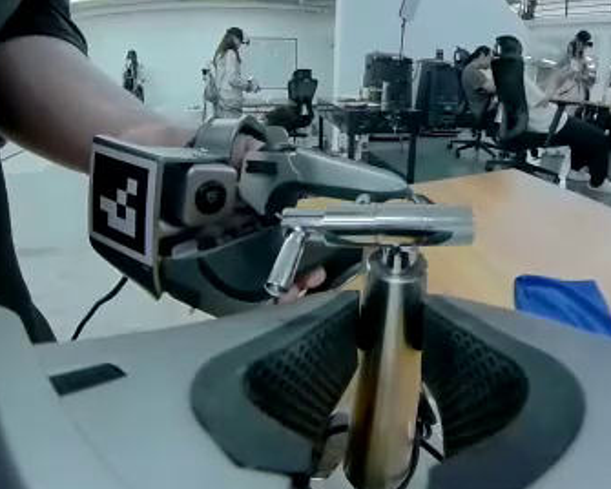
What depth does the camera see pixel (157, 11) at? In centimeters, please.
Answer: 390.3 cm
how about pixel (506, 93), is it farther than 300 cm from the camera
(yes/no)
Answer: no
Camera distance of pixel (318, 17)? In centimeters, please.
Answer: 398.8 cm
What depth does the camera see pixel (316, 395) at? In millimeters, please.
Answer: 96 mm
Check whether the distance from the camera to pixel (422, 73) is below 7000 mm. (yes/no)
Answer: yes
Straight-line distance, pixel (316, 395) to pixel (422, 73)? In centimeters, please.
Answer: 377.0 cm
